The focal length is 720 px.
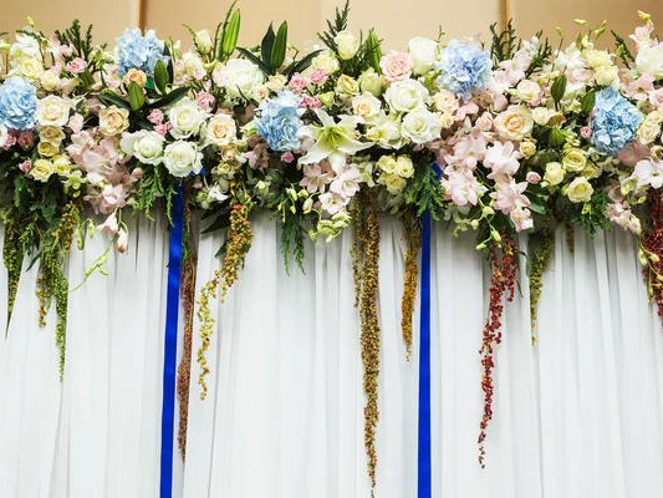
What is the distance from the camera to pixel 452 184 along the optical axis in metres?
1.53

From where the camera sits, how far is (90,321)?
162 cm

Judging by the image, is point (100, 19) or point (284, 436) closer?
point (284, 436)

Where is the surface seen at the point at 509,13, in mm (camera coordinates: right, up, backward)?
(500, 663, -2015)

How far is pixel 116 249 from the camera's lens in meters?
1.56

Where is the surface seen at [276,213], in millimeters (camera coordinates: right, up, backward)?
(-122, 79, -1597)

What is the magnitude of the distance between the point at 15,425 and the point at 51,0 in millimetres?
1187

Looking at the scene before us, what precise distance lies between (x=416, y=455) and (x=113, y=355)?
0.73m

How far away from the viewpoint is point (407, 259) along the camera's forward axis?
5.38ft

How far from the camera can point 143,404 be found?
163 cm

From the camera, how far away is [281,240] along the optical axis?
5.37 ft

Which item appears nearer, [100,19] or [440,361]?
[440,361]

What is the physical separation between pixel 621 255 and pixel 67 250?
1283 mm

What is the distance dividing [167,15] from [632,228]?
135 cm

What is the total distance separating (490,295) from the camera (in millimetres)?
1615

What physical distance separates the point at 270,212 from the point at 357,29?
67 cm

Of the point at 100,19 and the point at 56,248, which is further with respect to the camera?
the point at 100,19

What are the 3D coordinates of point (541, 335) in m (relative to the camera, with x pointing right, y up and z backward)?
(0.49, -0.20, -1.67)

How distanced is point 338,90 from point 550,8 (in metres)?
0.84

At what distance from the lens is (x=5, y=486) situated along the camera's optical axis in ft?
5.14

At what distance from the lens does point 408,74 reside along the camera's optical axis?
154 cm
